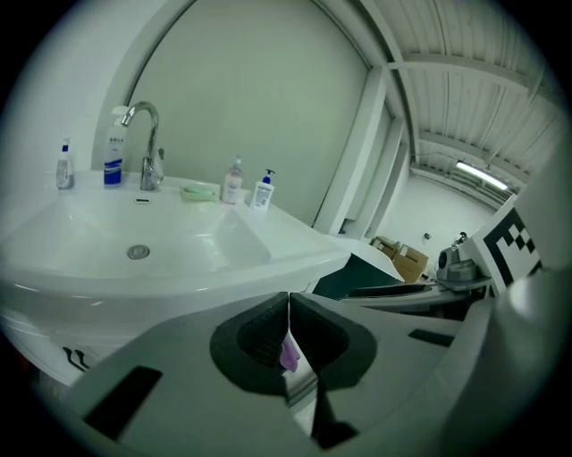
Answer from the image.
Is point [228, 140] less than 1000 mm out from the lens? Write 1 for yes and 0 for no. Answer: 1
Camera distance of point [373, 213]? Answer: It's 1802 mm away.
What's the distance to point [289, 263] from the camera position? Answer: Somewhere near 202 mm.
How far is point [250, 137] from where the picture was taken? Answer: Depth: 630 mm.
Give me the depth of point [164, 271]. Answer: Its depth is about 242 mm.
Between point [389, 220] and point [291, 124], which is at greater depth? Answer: Point [389, 220] lies farther out.
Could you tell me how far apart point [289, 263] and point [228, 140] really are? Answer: 680 mm
